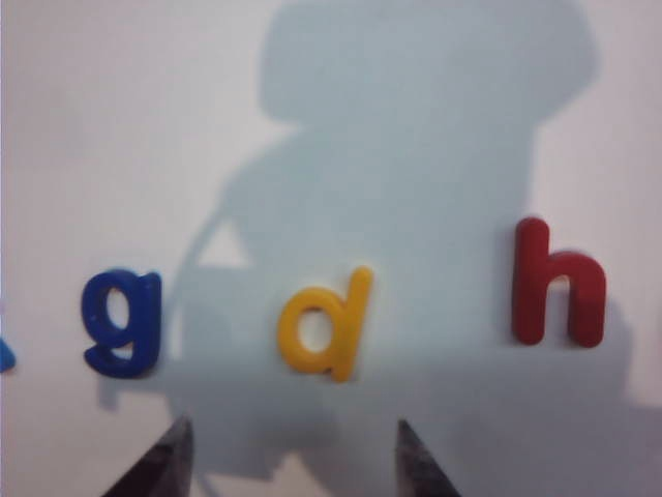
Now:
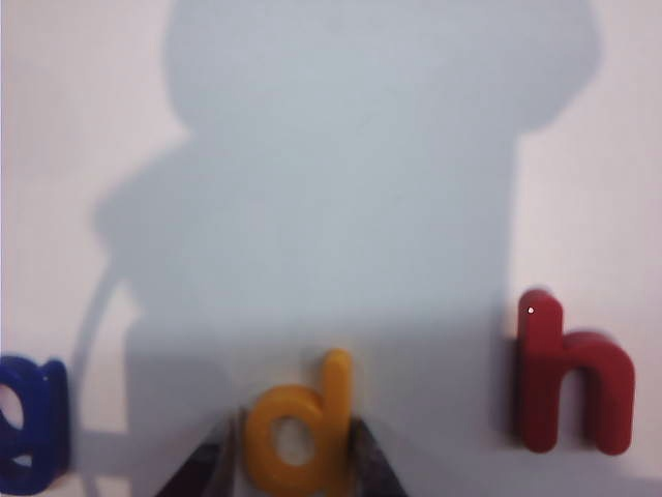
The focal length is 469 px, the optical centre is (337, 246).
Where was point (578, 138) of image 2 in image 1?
[564, 98]
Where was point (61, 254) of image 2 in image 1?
[163, 188]
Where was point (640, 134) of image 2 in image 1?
[612, 95]
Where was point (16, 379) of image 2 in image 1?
[125, 284]
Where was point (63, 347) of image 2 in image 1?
[161, 262]
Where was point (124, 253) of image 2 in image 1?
[212, 188]
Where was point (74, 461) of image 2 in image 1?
[164, 354]
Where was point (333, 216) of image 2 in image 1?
[373, 160]
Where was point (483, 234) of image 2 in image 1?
[489, 174]
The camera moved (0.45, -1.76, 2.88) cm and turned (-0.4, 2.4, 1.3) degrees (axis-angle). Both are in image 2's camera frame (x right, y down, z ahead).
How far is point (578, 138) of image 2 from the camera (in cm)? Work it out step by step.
Match in image 1: (564, 98)
Lens distortion: small
With the camera's turn undone = (564, 98) rotated by (0.4, -2.4, -1.3) degrees = (537, 92)
Parallax in y = 92 - 138 = -46 px
Pixels from centre = 92 - 246 = -154 px
Depth = (focal length · move down - pixels from centre · move ahead) / parallax = (469 · (-1.76) - (-154) · 2.88) / (-46) = (-825.44 - (-443.52)) / (-46) = -381.92 / (-46) = 8.3 cm
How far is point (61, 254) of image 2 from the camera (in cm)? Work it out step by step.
Match in image 1: (163, 188)
Lens distortion: small
With the camera's turn undone = (163, 188) rotated by (0.4, -2.4, -1.3) degrees = (139, 188)
Parallax in x = 139 - 61 = 78 px
Pixels from centre = 139 - 337 = -198 px
Depth = (focal length · move right - pixels from centre · move ahead) / parallax = (469 · 0.45 - (-198) · 2.88) / 78 = (211.05 - (-570.24)) / 78 = 781.29 / 78 = 10.0 cm
